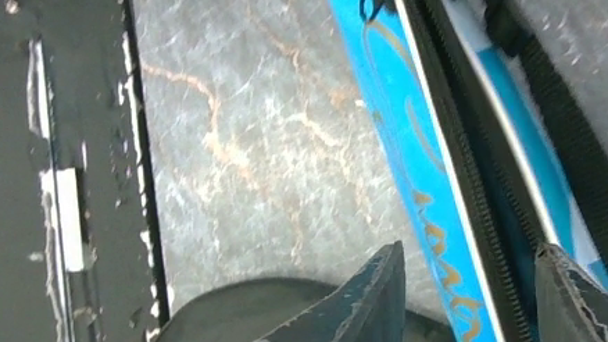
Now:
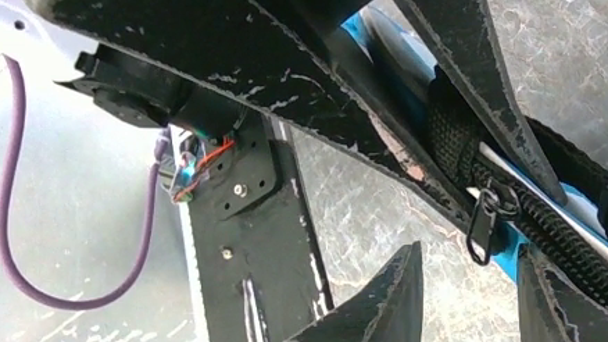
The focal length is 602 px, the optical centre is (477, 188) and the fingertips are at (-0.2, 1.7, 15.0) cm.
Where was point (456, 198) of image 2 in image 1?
out of view
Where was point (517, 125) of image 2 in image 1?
out of view
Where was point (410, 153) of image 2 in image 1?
out of view
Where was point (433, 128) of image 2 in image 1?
out of view
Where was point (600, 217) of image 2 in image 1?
[486, 14]
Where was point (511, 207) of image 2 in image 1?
out of view
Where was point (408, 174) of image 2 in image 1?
out of view
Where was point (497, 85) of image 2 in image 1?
out of view
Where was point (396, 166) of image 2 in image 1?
out of view
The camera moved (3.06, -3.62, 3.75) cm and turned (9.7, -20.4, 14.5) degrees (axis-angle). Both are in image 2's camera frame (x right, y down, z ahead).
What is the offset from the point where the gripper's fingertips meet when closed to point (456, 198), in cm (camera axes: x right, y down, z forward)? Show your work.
In image 1: out of view, so can't triangulate
Estimated depth ≈ 14.5 cm
Right of the camera = (x - centre x) × depth / focal length = (456 - 477) × 14.5 / 602 = -0.5 cm
Down from the camera = (y - centre y) × depth / focal length = (198 - 188) × 14.5 / 602 = 0.2 cm
From the fingertips = (right, down, depth) - fingertips = (-0.5, 0.2, 14.5) - (-0.2, 1.7, 15.0) = (-0.3, -1.5, -0.5) cm
If I closed now, would that point be between the fingertips? maybe
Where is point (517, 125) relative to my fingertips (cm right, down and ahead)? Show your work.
In image 1: out of view, so can't triangulate
Estimated depth ≈ 13.9 cm
Right of the camera = (x - centre x) × depth / focal length = (517 - 477) × 13.9 / 602 = 0.9 cm
Down from the camera = (y - centre y) × depth / focal length = (125 - 188) × 13.9 / 602 = -1.5 cm
From the fingertips = (right, down, depth) - fingertips = (0.9, -1.5, 13.9) - (-0.2, 1.7, 15.0) = (1.1, -3.2, -1.1) cm
If I closed now, would that point be between the fingertips? no
